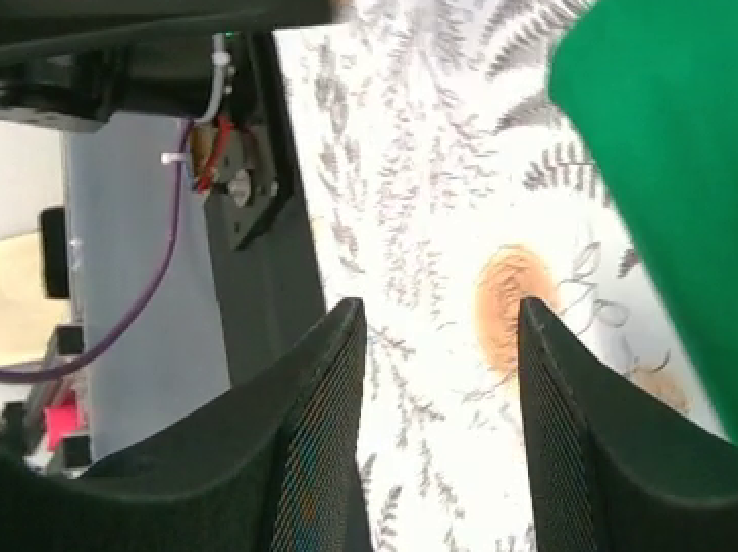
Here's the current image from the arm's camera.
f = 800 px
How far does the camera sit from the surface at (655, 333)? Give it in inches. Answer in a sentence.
From the viewpoint of this photo, the surface at (655, 333) is 7.5 inches away.
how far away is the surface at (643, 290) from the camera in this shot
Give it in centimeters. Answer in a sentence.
The estimated depth of the surface at (643, 290) from the camera is 19.2 centimeters.
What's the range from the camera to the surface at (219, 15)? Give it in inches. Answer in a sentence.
The depth of the surface at (219, 15) is 5.5 inches.
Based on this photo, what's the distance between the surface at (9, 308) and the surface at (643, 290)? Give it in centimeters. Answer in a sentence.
distance from the surface at (9, 308) to the surface at (643, 290) is roughly 232.6 centimeters
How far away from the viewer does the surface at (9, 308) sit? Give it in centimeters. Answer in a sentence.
Looking through the camera, the surface at (9, 308) is about 227.3 centimeters away.
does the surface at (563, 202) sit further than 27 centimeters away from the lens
no
